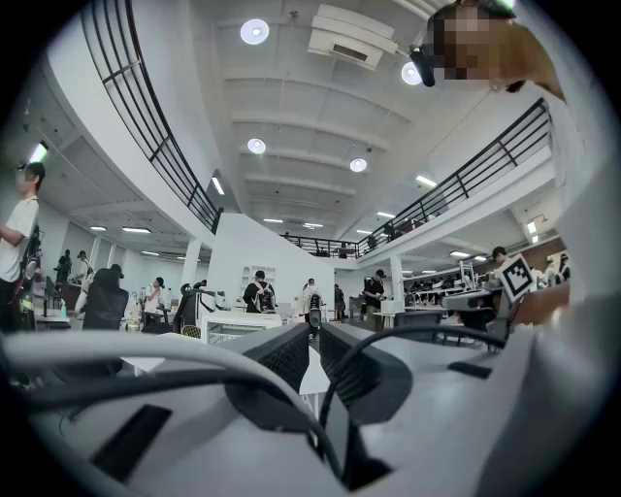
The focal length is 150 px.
Query: Under 1200 cm from the camera, the point at (254, 168)?
Result: yes
Query: Tell me the distance between the point at (380, 153) and the point at (254, 168). Tell me briefly.
Result: They're about 538 cm apart.
Query: What distance separates the point at (380, 153) from the camera? Tell me briefly.
Result: Depth: 491 cm.
Query: What depth would a depth sensor at the camera report for the point at (244, 154)? Tell me briefly.
Result: The camera is 511 cm from the point at (244, 154).
Query: Is the point at (289, 270) in excess of 300 cm from the lens?
Result: yes
Query: What's the range from the camera to the point at (261, 137)? Tell me briefly.
Result: It's roughly 445 cm from the lens.
Query: Which has more distance from the camera: the point at (410, 295) or the point at (435, 182)? Tell me briefly.
Result: The point at (435, 182) lies farther out.
